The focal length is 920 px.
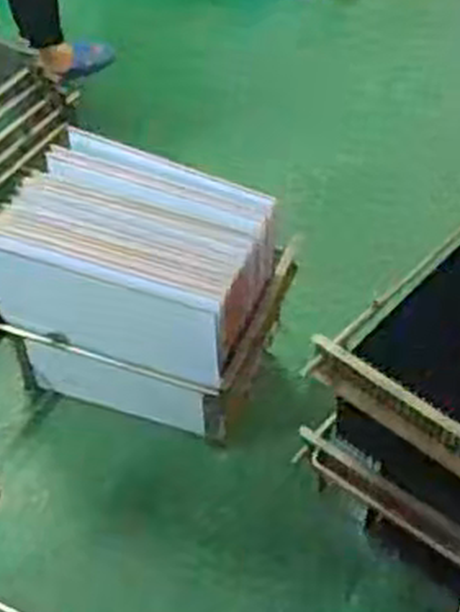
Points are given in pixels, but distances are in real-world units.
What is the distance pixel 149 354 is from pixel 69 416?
1.154 ft

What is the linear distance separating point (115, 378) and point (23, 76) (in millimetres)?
778

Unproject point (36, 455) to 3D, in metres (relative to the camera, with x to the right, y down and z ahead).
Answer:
(-0.420, 0.326, 1.983)

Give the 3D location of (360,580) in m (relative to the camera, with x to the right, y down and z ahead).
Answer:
(0.235, 0.493, 1.644)

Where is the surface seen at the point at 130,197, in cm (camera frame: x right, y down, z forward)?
(-19.0, -20.6, 176.0)

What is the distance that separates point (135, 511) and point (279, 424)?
1.233ft

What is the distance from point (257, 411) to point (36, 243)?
1.966 ft

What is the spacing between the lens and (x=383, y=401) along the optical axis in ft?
4.815

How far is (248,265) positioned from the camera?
1.662 m

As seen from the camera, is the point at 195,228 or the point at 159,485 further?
the point at 159,485

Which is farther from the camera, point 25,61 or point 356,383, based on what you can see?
point 25,61

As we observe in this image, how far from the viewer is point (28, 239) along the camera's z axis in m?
1.697

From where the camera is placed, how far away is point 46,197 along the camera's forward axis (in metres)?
1.722

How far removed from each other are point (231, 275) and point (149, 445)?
55.1 cm

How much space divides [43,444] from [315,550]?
25.09 inches

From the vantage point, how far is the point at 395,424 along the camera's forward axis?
1.448 m

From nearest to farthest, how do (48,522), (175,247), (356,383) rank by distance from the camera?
1. (356,383)
2. (175,247)
3. (48,522)

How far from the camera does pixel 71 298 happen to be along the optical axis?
1745 millimetres

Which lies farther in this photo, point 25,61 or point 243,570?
point 25,61

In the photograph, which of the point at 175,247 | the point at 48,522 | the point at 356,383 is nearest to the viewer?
the point at 356,383

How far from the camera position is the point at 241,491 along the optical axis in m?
1.932

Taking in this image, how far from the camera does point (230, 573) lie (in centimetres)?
182.9

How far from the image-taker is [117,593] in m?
1.907
